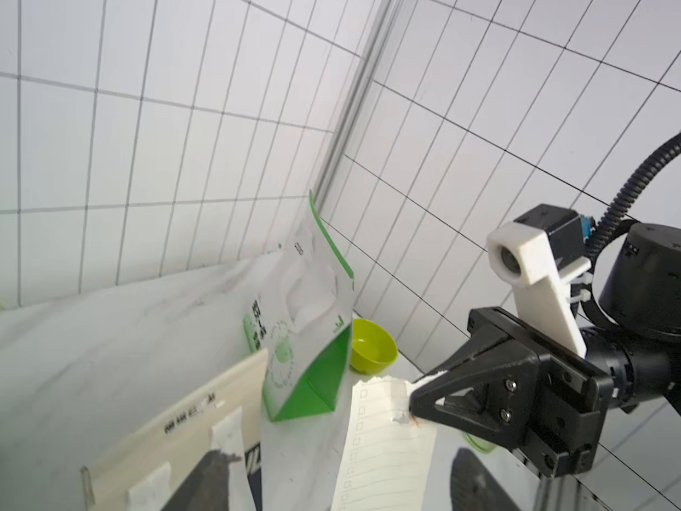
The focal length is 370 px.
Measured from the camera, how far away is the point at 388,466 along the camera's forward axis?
0.242 metres

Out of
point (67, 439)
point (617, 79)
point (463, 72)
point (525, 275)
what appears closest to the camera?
point (525, 275)

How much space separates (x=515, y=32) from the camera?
0.648 metres

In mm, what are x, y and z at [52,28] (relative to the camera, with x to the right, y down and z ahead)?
(-318, -235, 400)

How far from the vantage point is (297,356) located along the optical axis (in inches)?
19.98

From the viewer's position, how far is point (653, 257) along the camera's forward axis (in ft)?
0.788

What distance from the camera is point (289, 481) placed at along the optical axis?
473mm

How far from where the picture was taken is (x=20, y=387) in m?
0.419

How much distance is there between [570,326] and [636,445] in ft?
2.004

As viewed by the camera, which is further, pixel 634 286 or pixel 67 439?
pixel 67 439

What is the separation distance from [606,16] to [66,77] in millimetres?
764

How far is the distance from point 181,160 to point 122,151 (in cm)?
9.6

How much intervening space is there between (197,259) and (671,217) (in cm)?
82.6

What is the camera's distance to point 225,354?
588 mm

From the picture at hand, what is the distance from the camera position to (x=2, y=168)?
1.416ft

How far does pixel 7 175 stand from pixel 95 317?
208mm

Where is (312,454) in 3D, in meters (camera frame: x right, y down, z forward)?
(-0.040, 0.261, 0.516)

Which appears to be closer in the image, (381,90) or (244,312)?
(244,312)

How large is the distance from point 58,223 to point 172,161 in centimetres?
18.3

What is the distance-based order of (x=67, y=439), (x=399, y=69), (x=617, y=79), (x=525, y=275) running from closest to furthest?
(x=525, y=275)
(x=67, y=439)
(x=617, y=79)
(x=399, y=69)

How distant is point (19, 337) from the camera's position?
464mm

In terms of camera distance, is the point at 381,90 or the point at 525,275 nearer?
the point at 525,275

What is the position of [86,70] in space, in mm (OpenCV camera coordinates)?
(-312, -212, 445)
